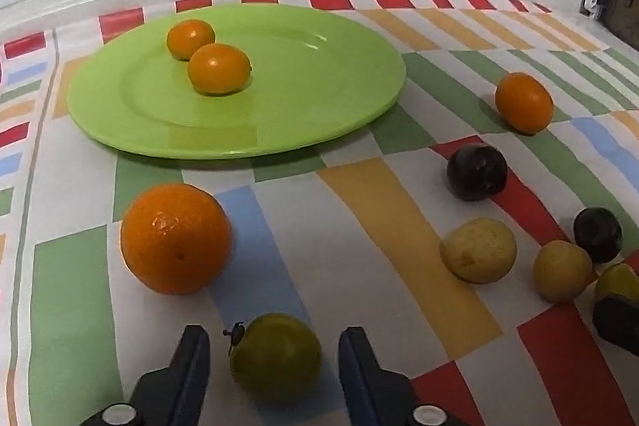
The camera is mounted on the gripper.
Prompt: Which appears later when sweeping across the photo from left to right, the small dark fruit @ <475, 167> or the orange fruit @ <174, 232>?
[A] the small dark fruit [B] the orange fruit
Response: A

Prompt: Which side edge, right or left, could the orange fruit @ <174, 232> reach with the shorter sideways trip?
[A] right [B] left
Response: B

